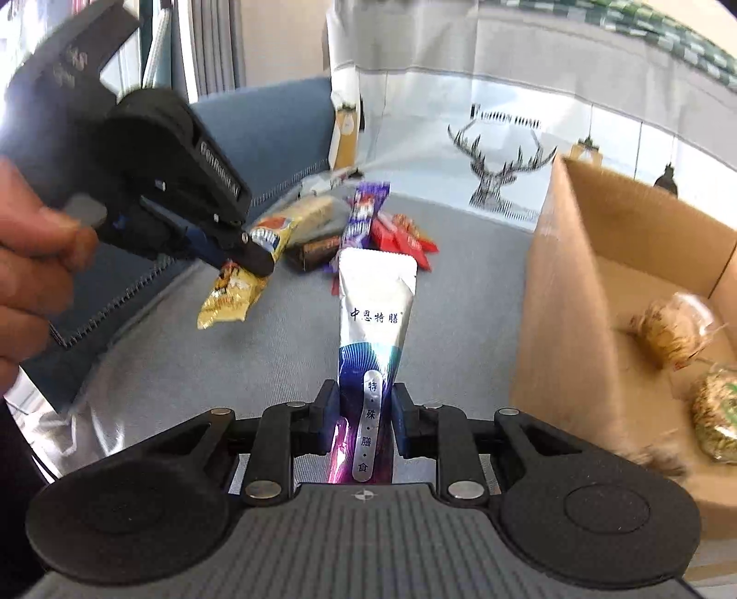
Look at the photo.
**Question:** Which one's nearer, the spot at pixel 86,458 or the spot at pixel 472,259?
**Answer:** The spot at pixel 86,458

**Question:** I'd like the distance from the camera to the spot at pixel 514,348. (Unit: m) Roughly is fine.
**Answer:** Approx. 0.27 m

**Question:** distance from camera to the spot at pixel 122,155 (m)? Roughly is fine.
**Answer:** Approx. 0.10 m

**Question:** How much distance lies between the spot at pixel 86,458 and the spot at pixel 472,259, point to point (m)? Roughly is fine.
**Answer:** Approx. 0.42 m

